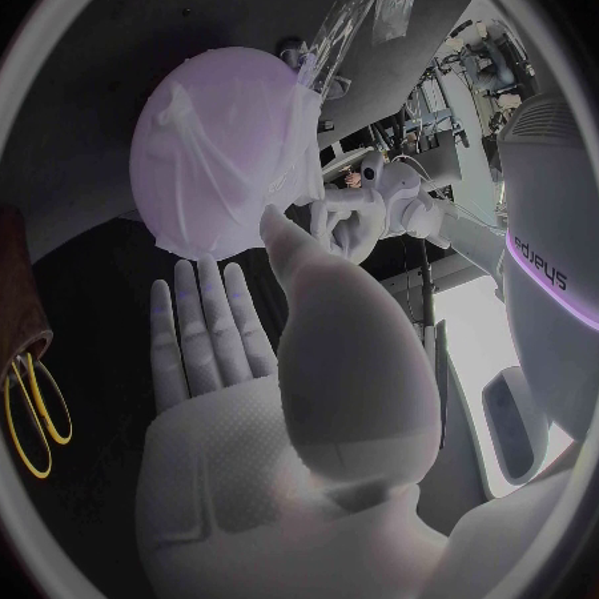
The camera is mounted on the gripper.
Depth estimate for the spot seen at <232, 175>, please. I need it in centimetres. Digits only. Answer: 10
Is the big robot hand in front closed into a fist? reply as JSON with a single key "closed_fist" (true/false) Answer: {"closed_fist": false}
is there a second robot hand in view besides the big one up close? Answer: Yes, there's another robot hand further back, right of the pinkish round object.
What distance is point <433, 325> from the camera at in centimetres? Digits only. Answer: 52
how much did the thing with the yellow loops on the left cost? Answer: Can't tell its price from a photo.
What's the distance to the balloon seen at <217, 140> from the camera position in centimetres? Digits only. Answer: 8
